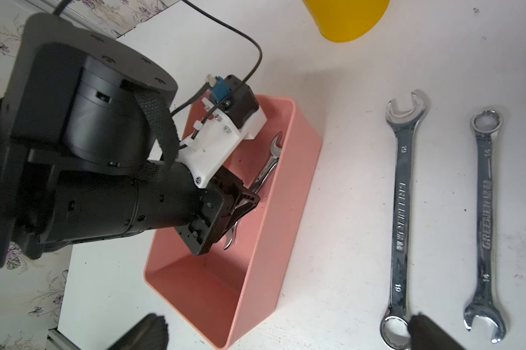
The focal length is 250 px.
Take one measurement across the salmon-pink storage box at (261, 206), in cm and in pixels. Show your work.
Actual size: about 24.3 cm
Edges: (181, 314), (317, 133)
Apparent size = sqrt((317 - 181)^2 + (314 - 133)^2) = 226 px
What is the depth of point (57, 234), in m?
0.156
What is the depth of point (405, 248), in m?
0.240
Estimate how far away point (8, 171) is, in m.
0.128
